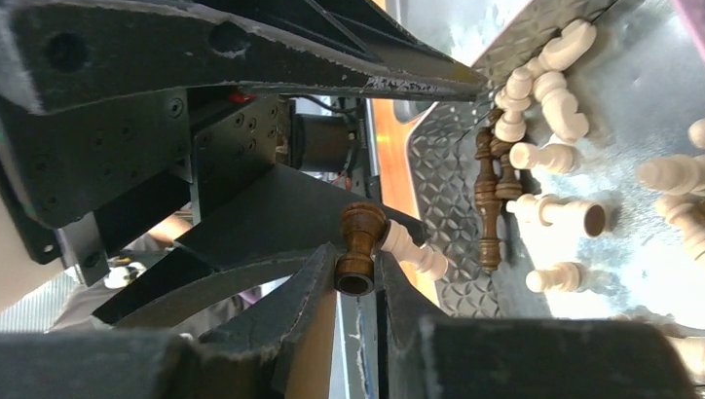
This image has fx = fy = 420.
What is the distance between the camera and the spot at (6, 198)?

11.2 cm

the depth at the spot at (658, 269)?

17.6 cm

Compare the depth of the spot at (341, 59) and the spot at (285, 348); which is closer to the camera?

the spot at (285, 348)

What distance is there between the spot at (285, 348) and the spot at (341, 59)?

7.8 cm

